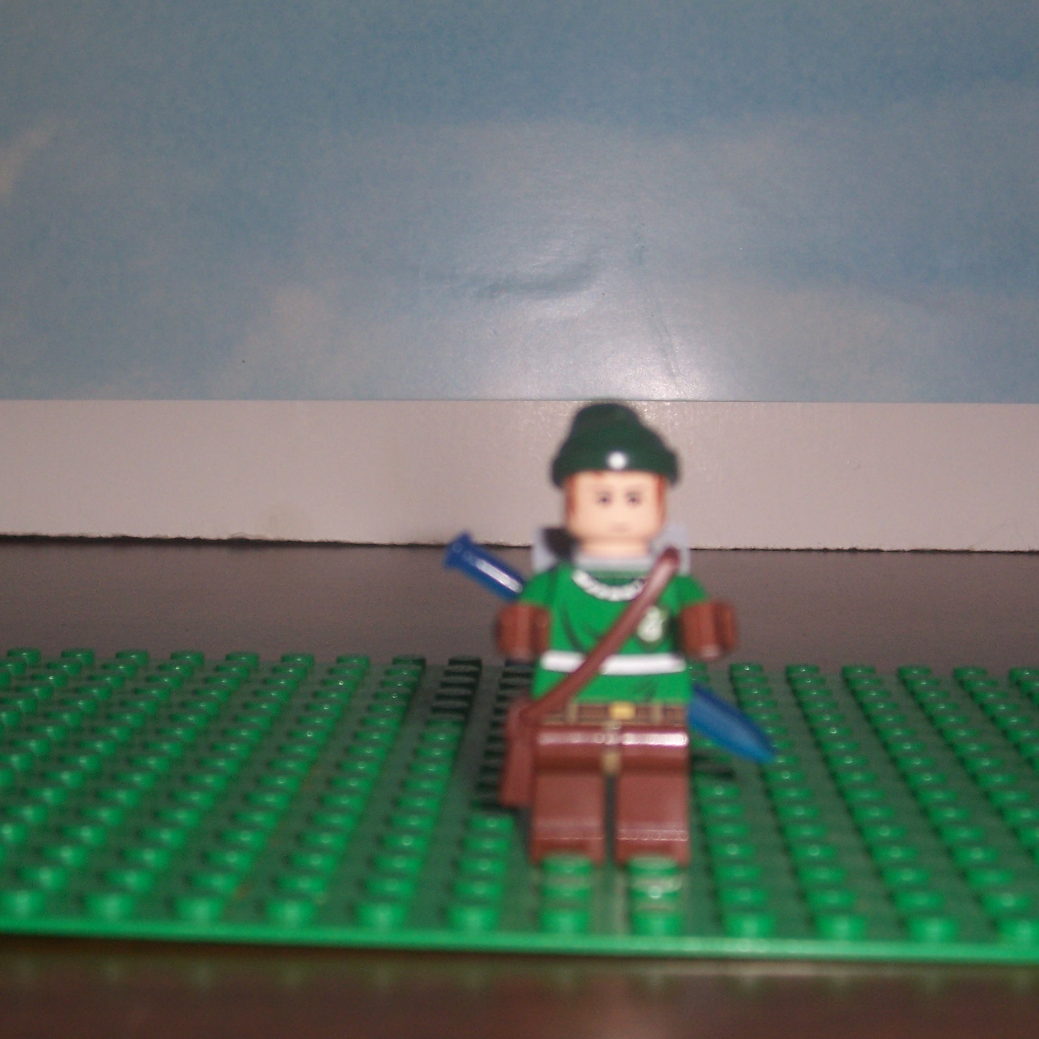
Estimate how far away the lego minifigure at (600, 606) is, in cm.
20.7
